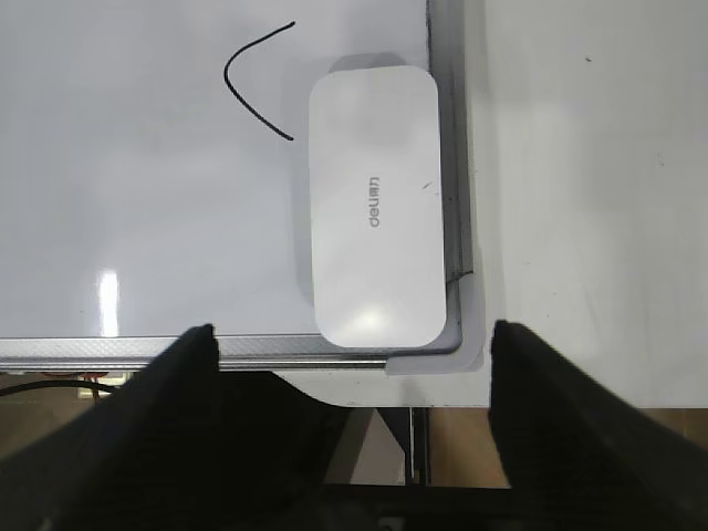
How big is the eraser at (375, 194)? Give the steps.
Physical span ≈ 12.9 cm
Opposite edges: (371, 67), (380, 347)
Span in the image = √((380 − 371)² + (347 − 67)²) = 280 px
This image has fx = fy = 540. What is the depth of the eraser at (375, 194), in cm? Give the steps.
Depth = focal length × physical span / span in the image = 540 × 12.9 / 280 = 24.9 cm
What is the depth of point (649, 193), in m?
0.264
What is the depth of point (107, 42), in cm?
30.0
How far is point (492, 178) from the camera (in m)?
0.275
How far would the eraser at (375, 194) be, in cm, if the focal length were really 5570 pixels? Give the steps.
Depth = focal length × physical span / span in the image = 5570 × 12.9 / 280 = 256.6 cm
